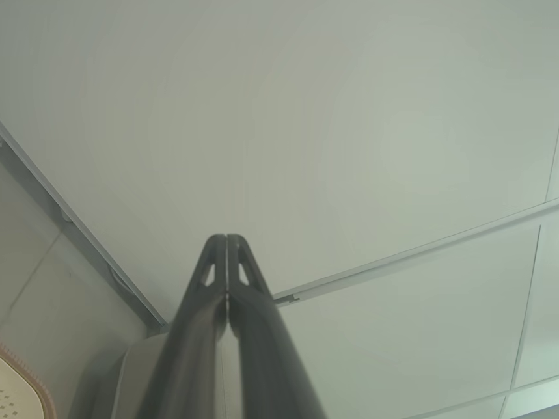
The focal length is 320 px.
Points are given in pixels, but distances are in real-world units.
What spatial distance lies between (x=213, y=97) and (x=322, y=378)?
1.146m

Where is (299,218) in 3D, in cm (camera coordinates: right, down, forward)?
(5.1, 2.5, 85.1)

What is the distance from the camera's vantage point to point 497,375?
4.564ft

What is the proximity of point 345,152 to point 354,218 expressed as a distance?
0.648ft

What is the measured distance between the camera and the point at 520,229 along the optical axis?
97.8 cm

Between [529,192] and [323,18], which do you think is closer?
[323,18]

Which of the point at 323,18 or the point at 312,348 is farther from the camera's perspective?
the point at 312,348

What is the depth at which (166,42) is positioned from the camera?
0.569m

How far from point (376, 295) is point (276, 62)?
0.770 meters

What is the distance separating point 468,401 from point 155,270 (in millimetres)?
1516

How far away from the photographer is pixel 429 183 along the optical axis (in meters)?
0.856

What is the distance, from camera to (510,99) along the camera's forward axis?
2.490ft

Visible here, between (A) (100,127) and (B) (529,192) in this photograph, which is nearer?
(A) (100,127)

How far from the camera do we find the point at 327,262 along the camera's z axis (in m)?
0.960

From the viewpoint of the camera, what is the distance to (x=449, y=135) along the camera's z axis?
78.7cm

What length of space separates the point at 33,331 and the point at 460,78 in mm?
1026

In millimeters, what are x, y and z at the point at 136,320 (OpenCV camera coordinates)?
(-463, 362, 967)

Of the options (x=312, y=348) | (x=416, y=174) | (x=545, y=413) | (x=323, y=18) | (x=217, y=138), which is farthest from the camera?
(x=545, y=413)

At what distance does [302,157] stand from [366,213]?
24.9 cm

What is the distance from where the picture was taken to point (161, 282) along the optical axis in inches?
34.96

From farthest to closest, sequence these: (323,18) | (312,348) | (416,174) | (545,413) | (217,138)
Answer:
(545,413)
(312,348)
(416,174)
(217,138)
(323,18)

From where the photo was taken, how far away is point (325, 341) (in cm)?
115.4

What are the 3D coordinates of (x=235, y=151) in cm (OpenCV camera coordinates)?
(-9.8, -13.1, 71.3)
